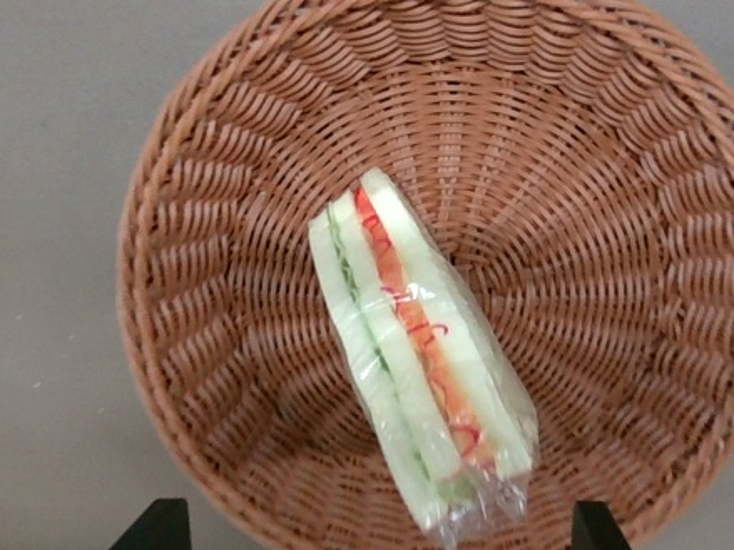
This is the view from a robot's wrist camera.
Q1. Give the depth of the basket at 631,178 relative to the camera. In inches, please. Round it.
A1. Roughly 12 inches.

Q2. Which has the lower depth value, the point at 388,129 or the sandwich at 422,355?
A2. The sandwich at 422,355.

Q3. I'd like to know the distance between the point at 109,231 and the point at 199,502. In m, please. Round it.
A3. Roughly 0.16 metres.

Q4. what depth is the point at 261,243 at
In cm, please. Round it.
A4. Roughly 33 centimetres.

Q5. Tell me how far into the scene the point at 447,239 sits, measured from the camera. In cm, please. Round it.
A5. Roughly 31 centimetres.

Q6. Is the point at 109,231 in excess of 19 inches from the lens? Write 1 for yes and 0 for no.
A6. 0

